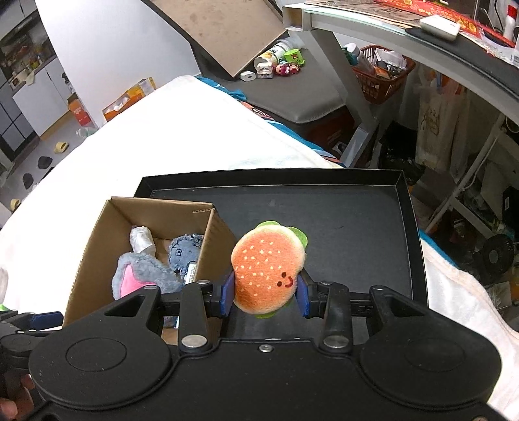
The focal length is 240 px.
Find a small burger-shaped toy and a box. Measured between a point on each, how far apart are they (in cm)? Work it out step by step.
Small burger-shaped toy: at (267, 257), depth ~ 12.6 cm
Box: at (168, 220), depth ~ 27.9 cm
Gap in the image plane ~ 12.1 cm
Depth gap = 27.9 - 12.6 = 15.3 cm
Distance = sqrt(gap in the image plane**2 + depth gap**2) = sqrt(12.1**2 + 15.3**2) = 19.5 cm
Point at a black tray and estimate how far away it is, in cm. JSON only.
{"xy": [356, 217], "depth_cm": 31.8}
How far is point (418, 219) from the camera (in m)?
0.806
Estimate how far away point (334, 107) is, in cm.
52.6
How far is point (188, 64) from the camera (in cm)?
143.2
